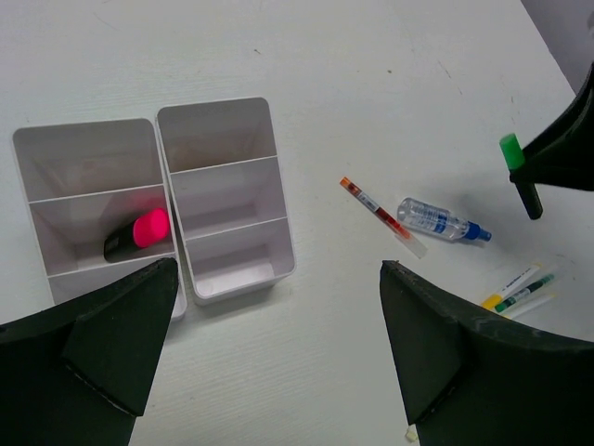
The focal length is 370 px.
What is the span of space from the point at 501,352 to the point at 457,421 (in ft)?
0.091

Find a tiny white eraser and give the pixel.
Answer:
(410, 429)

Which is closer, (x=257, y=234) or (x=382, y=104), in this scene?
(x=257, y=234)

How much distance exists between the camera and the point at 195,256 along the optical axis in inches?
14.07

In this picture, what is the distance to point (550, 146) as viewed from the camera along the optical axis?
35.8 cm

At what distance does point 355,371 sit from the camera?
395 mm

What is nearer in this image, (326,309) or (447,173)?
(326,309)

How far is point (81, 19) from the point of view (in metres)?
0.438

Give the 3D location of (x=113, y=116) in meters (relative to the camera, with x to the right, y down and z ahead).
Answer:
(-0.200, -0.125, 0.411)

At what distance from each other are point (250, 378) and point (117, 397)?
285 mm

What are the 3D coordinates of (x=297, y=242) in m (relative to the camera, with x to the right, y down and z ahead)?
(0.009, 0.019, 0.424)

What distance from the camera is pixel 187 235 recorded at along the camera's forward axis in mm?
389

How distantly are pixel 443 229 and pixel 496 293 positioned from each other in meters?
0.110

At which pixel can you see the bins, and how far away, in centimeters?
(224, 121), 32.2 centimeters

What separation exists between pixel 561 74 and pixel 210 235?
2.439 ft

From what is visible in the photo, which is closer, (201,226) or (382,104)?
(201,226)

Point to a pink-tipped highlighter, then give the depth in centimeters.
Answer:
(137, 235), 30.1 centimeters

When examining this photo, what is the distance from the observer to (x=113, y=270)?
0.932 ft

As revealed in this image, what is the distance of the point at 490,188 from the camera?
53.5 cm

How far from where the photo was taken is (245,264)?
0.397 m
